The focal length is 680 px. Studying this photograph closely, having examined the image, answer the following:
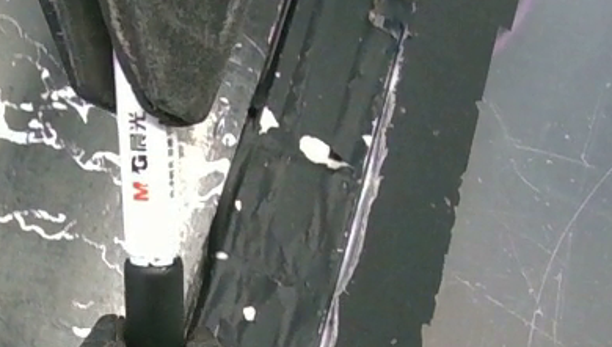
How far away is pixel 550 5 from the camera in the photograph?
44.7cm

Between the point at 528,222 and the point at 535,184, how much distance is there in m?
0.02

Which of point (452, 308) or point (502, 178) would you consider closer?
point (452, 308)

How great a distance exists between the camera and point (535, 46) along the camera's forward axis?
1.426 feet

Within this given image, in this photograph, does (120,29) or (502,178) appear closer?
(120,29)

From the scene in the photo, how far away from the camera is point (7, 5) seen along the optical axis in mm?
298

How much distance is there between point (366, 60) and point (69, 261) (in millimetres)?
191

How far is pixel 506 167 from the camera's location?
404 mm

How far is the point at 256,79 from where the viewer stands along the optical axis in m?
0.35

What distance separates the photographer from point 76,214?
0.951ft

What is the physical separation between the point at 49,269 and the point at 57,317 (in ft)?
0.07

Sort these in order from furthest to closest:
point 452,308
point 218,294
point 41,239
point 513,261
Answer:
point 513,261
point 452,308
point 218,294
point 41,239

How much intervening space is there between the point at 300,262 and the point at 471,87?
146mm

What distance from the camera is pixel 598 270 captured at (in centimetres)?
41.8

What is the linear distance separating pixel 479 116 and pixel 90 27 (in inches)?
12.68

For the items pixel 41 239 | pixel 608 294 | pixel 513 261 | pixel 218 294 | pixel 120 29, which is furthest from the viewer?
pixel 608 294

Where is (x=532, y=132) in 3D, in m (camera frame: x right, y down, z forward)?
(0.124, -0.021, 0.419)

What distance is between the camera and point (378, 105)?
0.38m

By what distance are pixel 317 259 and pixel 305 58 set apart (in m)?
0.10

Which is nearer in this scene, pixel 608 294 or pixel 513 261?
pixel 513 261

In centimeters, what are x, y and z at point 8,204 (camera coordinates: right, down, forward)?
(-12.8, 1.3, 27.7)

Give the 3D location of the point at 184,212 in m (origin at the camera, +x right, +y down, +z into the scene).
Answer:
(-0.057, 0.018, 0.313)

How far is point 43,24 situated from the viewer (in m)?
0.30
